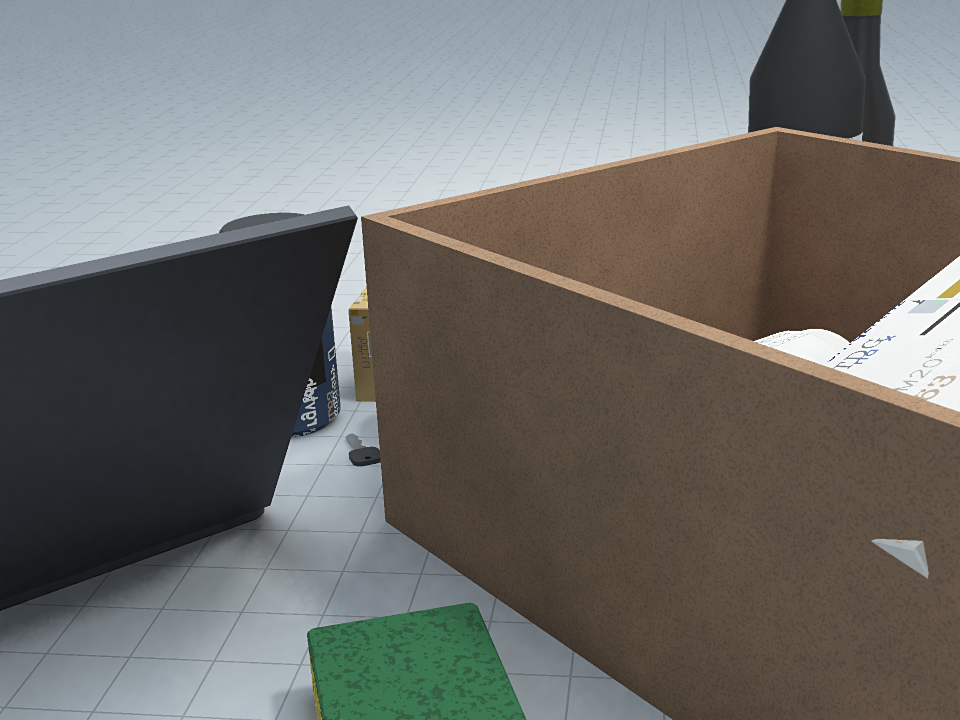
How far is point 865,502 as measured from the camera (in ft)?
1.32

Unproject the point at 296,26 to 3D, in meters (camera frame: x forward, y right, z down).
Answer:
(2.994, -0.434, -0.790)

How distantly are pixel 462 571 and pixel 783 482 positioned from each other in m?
0.24

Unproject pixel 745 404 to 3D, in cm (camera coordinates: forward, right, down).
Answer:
(43.6, 9.2, 1.5)

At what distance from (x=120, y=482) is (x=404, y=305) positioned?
15.7cm

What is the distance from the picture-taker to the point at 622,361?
485 millimetres

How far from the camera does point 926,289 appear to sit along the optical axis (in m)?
0.56

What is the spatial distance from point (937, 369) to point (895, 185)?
253 millimetres

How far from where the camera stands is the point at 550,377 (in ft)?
1.73

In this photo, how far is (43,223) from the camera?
1.33m

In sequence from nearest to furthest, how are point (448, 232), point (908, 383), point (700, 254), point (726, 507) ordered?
point (726, 507) < point (908, 383) < point (448, 232) < point (700, 254)

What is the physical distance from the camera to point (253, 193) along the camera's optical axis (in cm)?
141.7

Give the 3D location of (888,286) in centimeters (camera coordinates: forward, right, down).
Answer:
(73.3, 23.7, -4.3)

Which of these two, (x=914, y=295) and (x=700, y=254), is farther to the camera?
(x=700, y=254)

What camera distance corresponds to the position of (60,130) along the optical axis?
184.1cm

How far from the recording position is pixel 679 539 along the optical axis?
0.48m

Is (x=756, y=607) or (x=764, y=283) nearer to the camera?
(x=756, y=607)

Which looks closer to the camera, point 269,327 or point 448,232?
point 269,327

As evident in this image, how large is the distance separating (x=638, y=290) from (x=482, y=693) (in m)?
0.32

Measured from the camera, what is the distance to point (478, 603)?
23.80 inches

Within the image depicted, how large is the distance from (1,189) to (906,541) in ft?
4.36

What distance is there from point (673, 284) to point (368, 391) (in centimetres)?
21.7

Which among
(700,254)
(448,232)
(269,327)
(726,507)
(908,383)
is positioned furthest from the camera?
(700,254)
